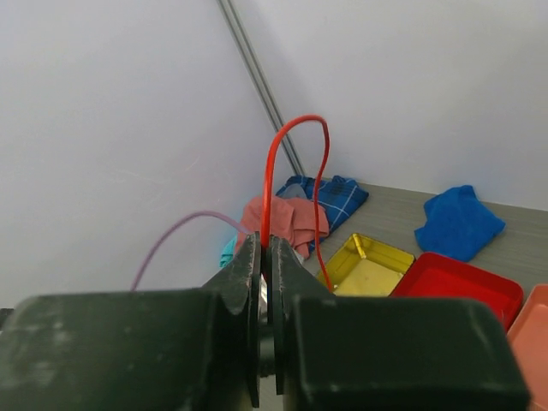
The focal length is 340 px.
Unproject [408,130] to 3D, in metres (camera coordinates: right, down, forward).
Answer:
(0.315, -0.177, 0.792)

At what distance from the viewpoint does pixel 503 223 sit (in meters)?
0.69

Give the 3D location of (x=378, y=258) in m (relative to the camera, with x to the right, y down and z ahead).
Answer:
(0.242, 0.125, 0.790)

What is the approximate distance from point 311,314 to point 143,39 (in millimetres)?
851

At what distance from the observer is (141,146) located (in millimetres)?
781

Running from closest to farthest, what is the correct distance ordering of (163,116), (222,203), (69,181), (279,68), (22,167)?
(22,167) < (69,181) < (163,116) < (279,68) < (222,203)

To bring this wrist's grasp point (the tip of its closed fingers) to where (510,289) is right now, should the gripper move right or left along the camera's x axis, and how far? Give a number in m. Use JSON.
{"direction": "right", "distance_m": 0.423}

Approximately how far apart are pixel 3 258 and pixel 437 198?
0.94 meters

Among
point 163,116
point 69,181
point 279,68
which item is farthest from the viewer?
point 279,68

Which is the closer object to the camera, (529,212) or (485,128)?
(485,128)

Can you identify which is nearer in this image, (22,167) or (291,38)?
(22,167)

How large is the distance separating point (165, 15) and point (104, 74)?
20.4 centimetres

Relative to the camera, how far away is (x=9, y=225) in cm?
63.6

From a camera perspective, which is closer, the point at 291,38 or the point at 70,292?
the point at 70,292

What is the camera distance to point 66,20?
0.64 meters

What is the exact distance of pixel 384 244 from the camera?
75.0 centimetres

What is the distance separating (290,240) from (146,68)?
0.53 m

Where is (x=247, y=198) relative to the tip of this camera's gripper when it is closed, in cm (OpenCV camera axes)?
(-8.1, -3.9, 88.4)

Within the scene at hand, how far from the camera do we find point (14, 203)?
634 mm

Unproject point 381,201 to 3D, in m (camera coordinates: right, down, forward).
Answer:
(0.294, -0.009, 0.928)

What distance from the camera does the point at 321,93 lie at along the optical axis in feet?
2.88

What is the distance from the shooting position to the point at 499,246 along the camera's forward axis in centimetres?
69.4

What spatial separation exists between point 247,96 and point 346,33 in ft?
1.12

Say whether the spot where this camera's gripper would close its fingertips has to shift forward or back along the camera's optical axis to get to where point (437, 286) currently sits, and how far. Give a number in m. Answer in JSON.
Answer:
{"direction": "forward", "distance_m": 0.530}

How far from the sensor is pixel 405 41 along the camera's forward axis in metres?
0.65

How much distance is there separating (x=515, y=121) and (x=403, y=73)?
0.23m

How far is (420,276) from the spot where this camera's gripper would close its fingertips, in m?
0.65
